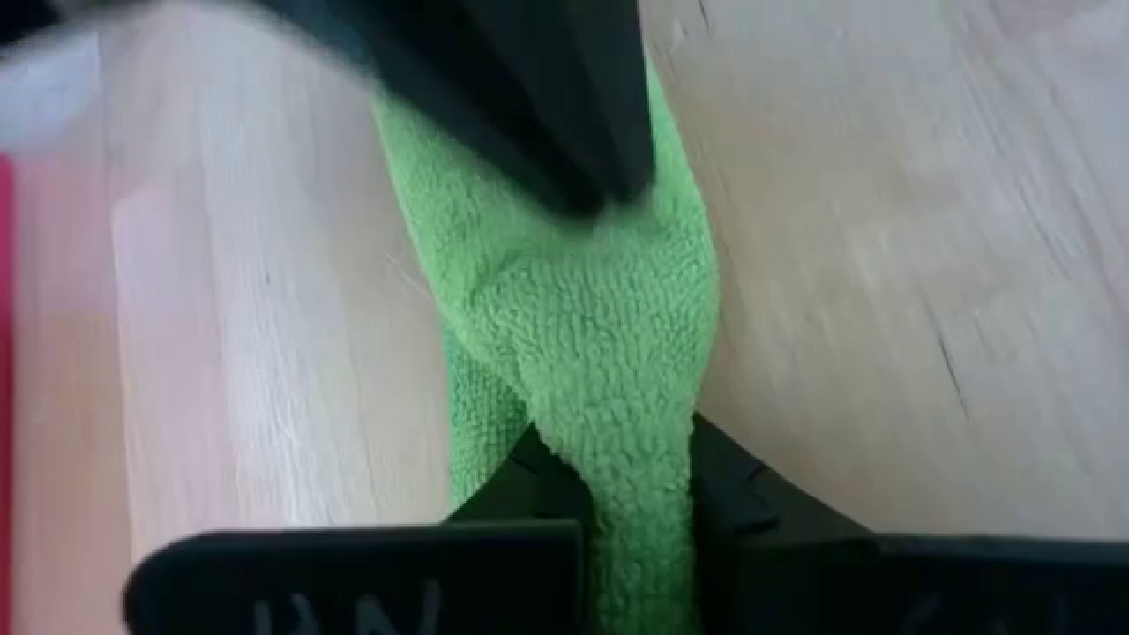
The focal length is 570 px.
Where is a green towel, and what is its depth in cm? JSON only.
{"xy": [577, 309], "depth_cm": 8.9}
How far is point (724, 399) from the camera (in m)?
0.095
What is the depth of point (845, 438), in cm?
8.8
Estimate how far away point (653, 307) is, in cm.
8.9
